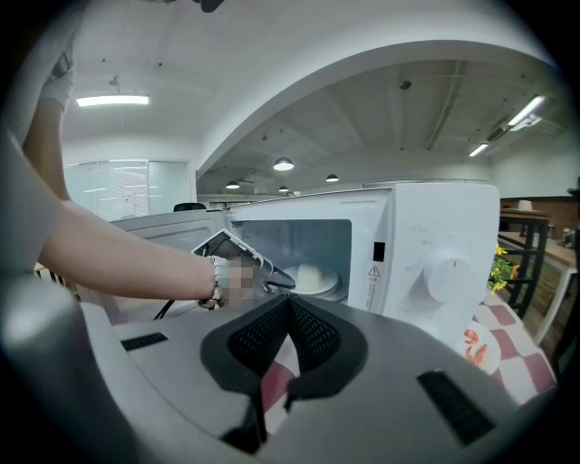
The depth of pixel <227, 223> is 31.8 centimetres.
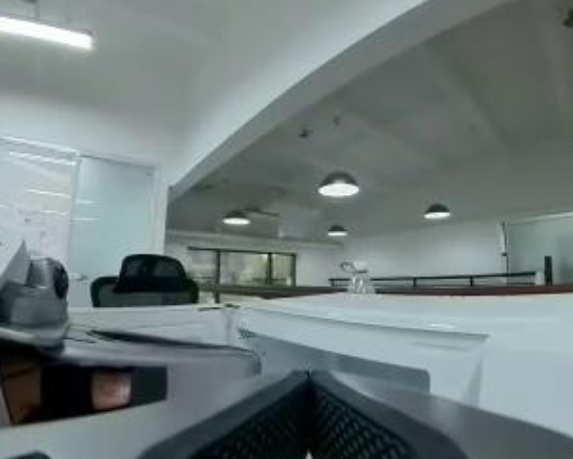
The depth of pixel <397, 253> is 559.3 centimetres.
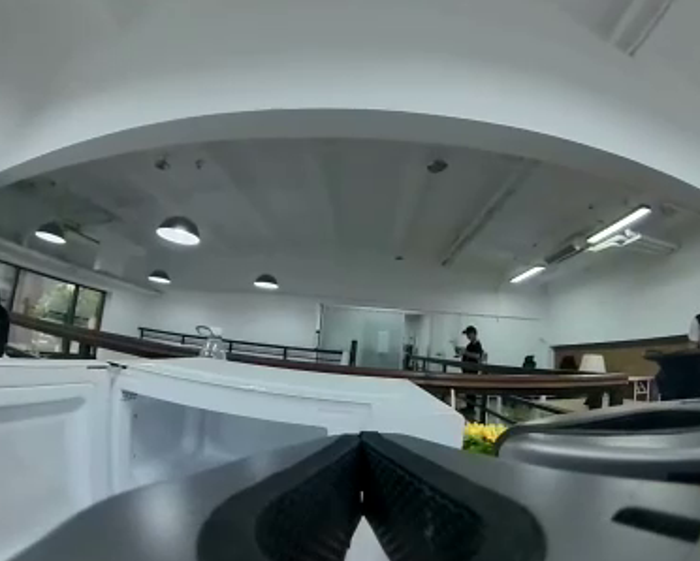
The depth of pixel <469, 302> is 501.4 centimetres.
